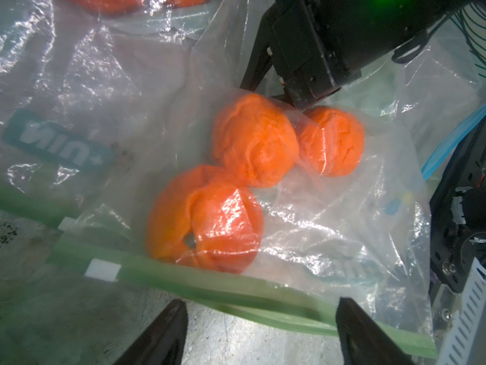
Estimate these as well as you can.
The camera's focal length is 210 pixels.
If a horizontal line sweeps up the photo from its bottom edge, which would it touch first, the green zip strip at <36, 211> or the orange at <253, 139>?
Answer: the green zip strip
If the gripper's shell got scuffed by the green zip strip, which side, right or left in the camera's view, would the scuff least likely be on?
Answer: right
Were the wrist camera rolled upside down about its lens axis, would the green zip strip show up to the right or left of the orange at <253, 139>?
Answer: right
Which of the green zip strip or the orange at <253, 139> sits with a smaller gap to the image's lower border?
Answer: the green zip strip
